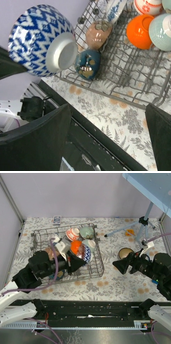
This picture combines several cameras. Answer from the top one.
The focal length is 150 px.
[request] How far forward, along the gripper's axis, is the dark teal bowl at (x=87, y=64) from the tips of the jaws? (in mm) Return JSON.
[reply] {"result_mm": 313}
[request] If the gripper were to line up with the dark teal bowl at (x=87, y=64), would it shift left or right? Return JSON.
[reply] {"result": "left"}
